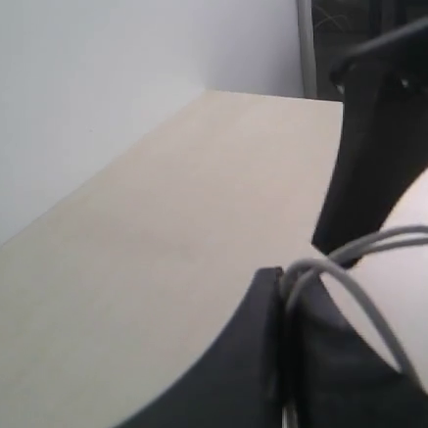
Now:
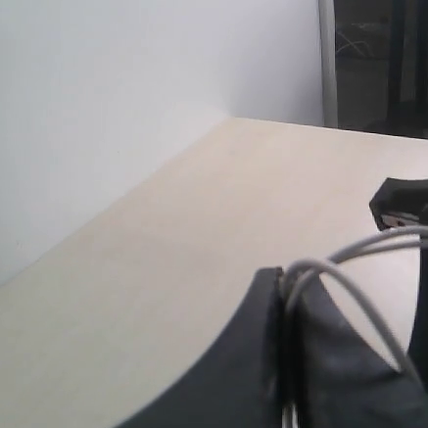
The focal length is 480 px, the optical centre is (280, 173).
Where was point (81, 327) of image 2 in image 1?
[57, 306]
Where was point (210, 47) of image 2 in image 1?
[182, 18]
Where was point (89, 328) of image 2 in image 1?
[65, 307]
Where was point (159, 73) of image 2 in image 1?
[129, 45]
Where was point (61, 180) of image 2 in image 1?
[30, 158]
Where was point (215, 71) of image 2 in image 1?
[189, 44]
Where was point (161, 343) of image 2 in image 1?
[140, 318]
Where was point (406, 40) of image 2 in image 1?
[385, 12]
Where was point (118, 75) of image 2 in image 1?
[85, 47]
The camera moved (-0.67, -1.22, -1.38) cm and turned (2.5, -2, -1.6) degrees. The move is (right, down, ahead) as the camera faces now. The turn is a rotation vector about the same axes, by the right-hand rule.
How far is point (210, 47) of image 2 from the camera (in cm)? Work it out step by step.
In image 1: (182, 18)
Lens distortion: small
Corrected for the turn = (182, 18) rotated by (-2.5, 2, 1.6) degrees = (204, 39)
Shift in y = 39 - 47 = -8 px, too small to triangulate
Depth by eye: about 100.1 cm
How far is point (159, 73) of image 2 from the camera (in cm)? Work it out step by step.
In image 1: (129, 45)
Lens distortion: small
Corrected for the turn = (129, 45) rotated by (-2.5, 2, 1.6) degrees = (152, 65)
Shift in y = 65 - 73 = -8 px, too small to triangulate
Depth by eye: about 87.5 cm
